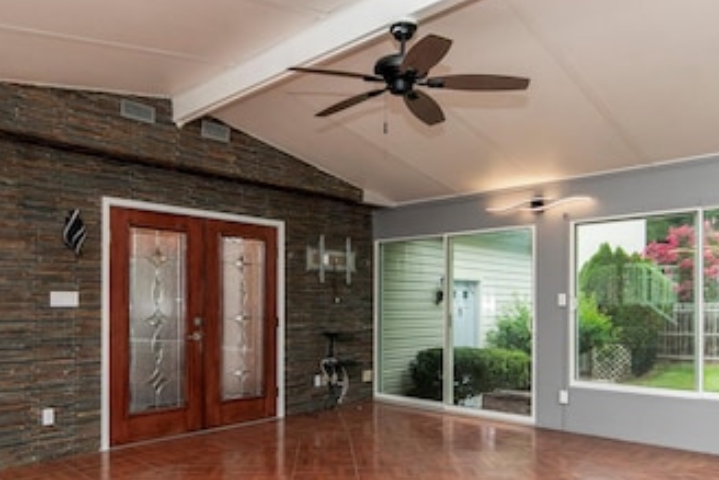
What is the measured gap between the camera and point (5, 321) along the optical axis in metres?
4.49

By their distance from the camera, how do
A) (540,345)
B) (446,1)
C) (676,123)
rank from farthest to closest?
1. (540,345)
2. (676,123)
3. (446,1)

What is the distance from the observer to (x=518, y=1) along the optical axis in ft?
12.6

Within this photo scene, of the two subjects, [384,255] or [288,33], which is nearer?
[288,33]

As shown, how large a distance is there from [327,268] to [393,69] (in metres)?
3.97

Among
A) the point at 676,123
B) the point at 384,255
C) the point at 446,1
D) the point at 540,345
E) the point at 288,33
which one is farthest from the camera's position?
the point at 384,255

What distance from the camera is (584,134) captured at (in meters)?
5.42

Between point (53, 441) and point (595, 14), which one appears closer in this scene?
point (595, 14)

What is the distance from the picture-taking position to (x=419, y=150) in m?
6.19

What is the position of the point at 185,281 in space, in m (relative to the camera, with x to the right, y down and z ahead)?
(-1.66, 0.41, 5.76)

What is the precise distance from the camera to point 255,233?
6459 mm

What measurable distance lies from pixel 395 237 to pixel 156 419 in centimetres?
371

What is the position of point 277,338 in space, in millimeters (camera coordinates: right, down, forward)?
(-906, 1091, 6585)

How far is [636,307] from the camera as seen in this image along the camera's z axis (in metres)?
5.91

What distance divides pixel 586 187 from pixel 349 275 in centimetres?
278

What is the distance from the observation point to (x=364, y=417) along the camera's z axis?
6.62 metres

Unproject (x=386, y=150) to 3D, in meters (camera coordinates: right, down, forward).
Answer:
(0.24, -0.84, 6.29)

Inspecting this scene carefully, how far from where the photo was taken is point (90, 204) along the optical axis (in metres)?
5.13

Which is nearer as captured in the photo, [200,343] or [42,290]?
[42,290]

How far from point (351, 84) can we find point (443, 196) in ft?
8.58

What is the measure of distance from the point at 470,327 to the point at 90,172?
4301 millimetres

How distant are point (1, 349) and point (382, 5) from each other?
361 cm

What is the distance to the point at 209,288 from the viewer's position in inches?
234
